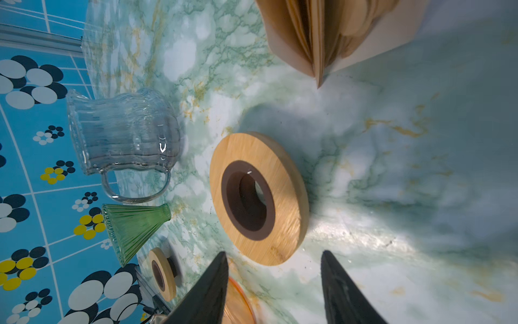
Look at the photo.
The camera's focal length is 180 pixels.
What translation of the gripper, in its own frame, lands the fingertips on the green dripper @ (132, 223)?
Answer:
208 millimeters to the left; 114 millimeters down; 138 millimeters forward
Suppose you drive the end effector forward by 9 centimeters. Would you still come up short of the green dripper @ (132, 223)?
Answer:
yes
